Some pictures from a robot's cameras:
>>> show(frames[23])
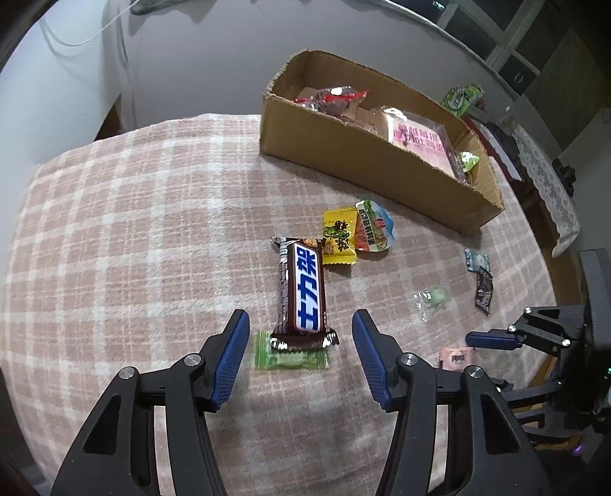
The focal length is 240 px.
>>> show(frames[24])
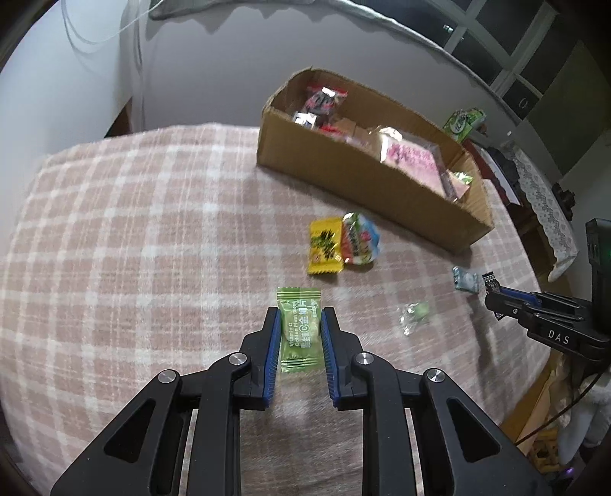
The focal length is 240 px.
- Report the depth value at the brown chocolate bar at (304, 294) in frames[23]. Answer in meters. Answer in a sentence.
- I'd estimate 0.140 m.
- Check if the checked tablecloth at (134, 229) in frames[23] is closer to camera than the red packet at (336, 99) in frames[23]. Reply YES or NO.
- YES.
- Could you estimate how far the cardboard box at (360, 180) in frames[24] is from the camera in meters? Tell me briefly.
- Roughly 0.194 m.
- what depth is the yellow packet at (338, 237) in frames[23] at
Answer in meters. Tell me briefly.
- Around 0.171 m.
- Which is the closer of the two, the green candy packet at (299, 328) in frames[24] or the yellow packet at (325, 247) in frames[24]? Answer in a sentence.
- The green candy packet is in front.
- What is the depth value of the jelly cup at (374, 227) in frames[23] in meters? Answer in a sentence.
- It's about 0.174 m away.
